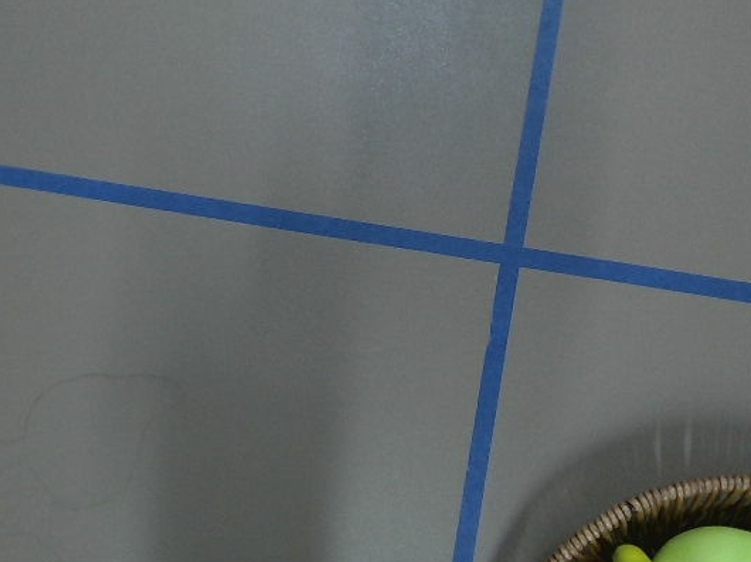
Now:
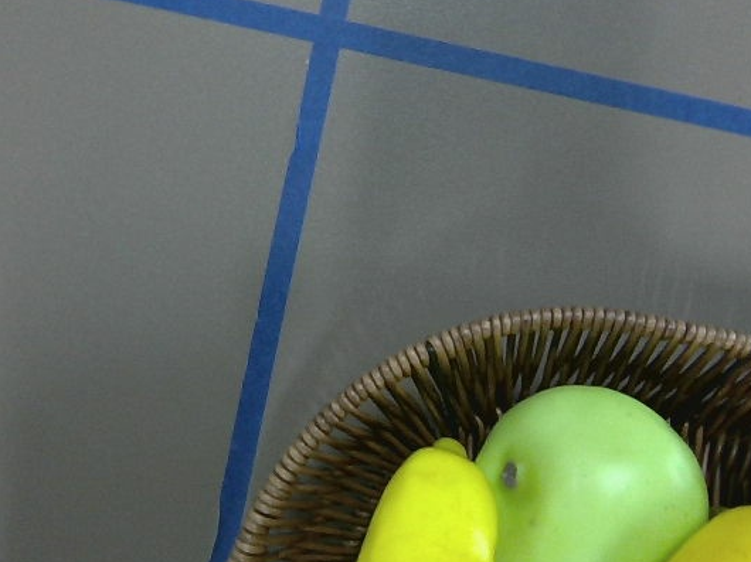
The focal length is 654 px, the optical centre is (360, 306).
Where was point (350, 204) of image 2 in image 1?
[534, 380]
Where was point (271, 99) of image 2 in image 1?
[471, 307]
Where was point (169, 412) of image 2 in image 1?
[405, 543]
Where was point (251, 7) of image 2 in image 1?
[454, 241]
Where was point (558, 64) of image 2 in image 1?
[684, 270]
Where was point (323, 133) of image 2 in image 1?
[511, 329]
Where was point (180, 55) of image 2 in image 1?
[404, 279]
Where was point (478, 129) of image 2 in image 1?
[627, 321]
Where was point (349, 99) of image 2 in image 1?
[529, 304]
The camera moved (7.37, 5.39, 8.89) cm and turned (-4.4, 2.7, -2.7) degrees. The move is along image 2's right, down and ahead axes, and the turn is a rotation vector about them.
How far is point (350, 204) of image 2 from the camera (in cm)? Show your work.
In image 1: (534, 380)
Lens distortion: small
With the camera's turn undone = (534, 380) rotated by (4.4, -2.7, 2.7) degrees = (498, 336)
Disparity in x = 498 - 350 = 148 px
Pixels from centre = 498 - 360 = 138 px
Depth = (focal length * move right - pixels from centre * move ahead) / disparity = (654 * 7.37 - 138 * 8.89) / 148 = (4819.98 - 1226.82) / 148 = 3593.16 / 148 = 24.3 cm
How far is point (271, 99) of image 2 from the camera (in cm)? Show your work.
In image 1: (471, 307)
Lens distortion: small
With the camera's turn undone = (471, 307) rotated by (4.4, -2.7, 2.7) degrees = (441, 261)
Disparity in x = 441 - 271 = 170 px
Pixels from centre = 441 - 360 = 81 px
Depth = (focal length * move right - pixels from centre * move ahead) / disparity = (654 * 7.37 - 81 * 8.89) / 170 = (4819.98 - 720.09) / 170 = 4099.89 / 170 = 24.1 cm
